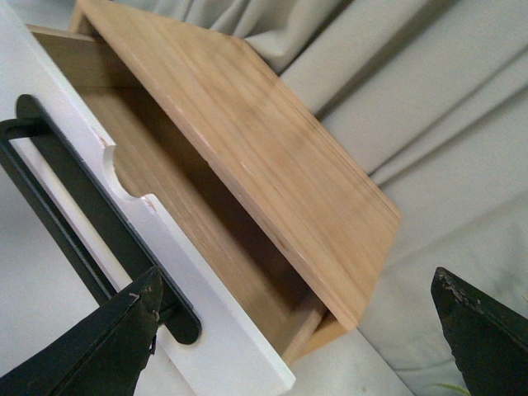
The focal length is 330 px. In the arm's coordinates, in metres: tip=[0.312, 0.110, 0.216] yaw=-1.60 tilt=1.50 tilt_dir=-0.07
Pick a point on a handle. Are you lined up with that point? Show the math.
Handle: at (63, 225)
Spot straight below the gripper: (180, 369)
Gap right in the picture ~ -0.074 m
Gap up in the picture ~ 0.080 m
Picture right, in the arm's axes = (cos(yaw), sin(yaw)) = (cos(-1.60), sin(-1.60)) = (-0.029, -1.000)
Picture up, in the arm's axes = (-sin(yaw), cos(yaw)) = (1.000, -0.029)
Move = gap right * picture right + gap up * picture up = -0.074 * (-0.029, -1.000) + 0.080 * (1.000, -0.029) = (0.082, 0.072) m
New position = tip + move = (0.312, 0.110) + (0.082, 0.072) = (0.394, 0.182) m
Length of the move = sqrt(0.082**2 + 0.072**2) = 0.109 m
Lined up (within 0.02 m)? 0.109 >= 0.02, so no
